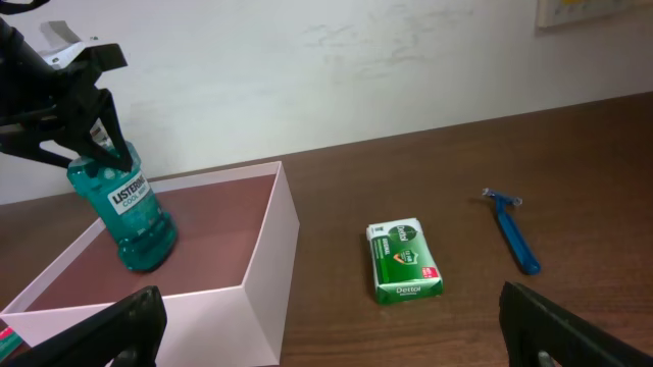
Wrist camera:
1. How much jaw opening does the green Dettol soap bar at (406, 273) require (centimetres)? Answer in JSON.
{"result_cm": 5}
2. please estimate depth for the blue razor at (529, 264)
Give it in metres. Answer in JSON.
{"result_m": 0.29}
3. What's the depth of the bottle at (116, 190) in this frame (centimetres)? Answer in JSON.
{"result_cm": 33}
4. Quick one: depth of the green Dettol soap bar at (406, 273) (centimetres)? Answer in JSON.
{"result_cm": 29}
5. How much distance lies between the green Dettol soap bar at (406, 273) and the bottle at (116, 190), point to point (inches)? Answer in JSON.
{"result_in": 11}
